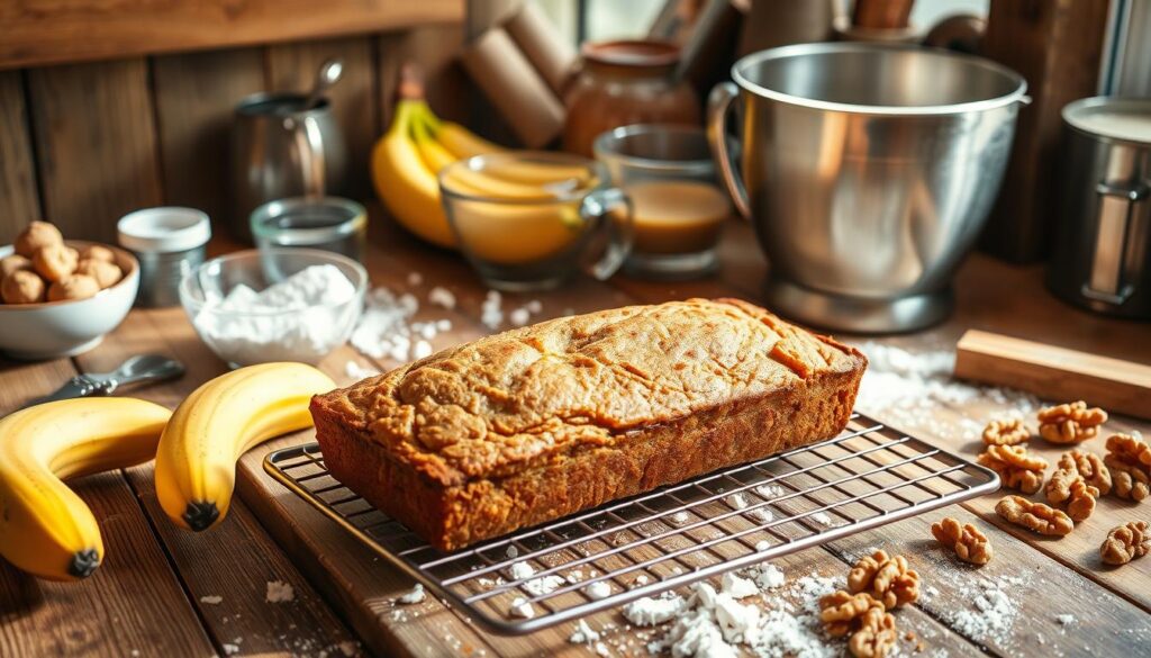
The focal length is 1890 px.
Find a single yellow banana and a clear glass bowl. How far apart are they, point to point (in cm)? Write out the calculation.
Single yellow banana: at (227, 434), depth ≈ 94.7 cm
Clear glass bowl: at (274, 303), depth ≈ 109.9 cm
Difference in the image plane ≈ 6.8 cm
Depth difference = 109.9 - 94.7 = 15.2 cm
Total distance = sqrt(difference in the image plane^2 + depth difference^2) = sqrt(6.8^2 + 15.2^2) = 16.7 cm
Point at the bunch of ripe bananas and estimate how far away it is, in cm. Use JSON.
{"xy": [445, 147], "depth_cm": 132.5}
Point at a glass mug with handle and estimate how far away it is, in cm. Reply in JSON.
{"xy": [536, 217], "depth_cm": 118.2}
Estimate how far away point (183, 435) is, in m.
0.93
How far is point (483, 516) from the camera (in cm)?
87.3
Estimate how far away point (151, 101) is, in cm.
124.9
